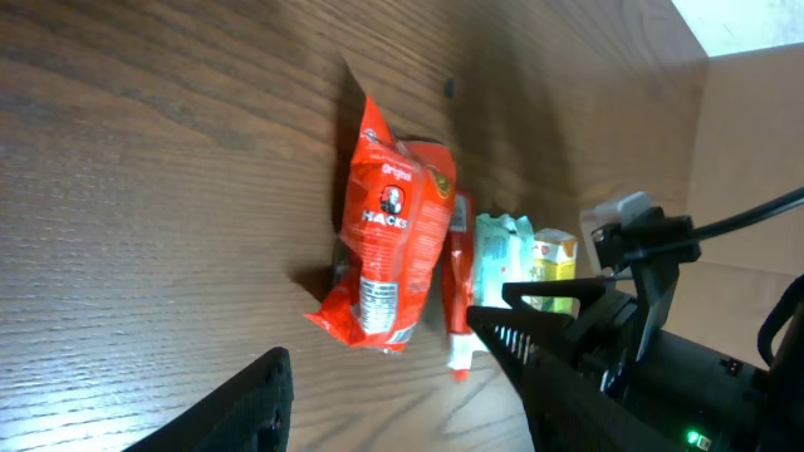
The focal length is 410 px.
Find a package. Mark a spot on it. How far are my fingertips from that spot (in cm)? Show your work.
Where the fingertips would meet: pixel (400, 371), depth ≈ 9.5 cm
Package: pixel (400, 193), depth ≈ 23.6 cm
Ahead = object depth − fingertip depth = 23.6 − 9.5 = 14.1 cm
Right of the fingertips ≈ -0.2 cm
Down from the fingertips ≈ -5.3 cm
Distance = √(ahead² + right² + down²) = √(14.1² + (-0.2)² + (-5.3)²) = 15.1 cm
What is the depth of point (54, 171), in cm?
16.9
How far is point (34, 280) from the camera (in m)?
0.17
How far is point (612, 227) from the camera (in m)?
0.20
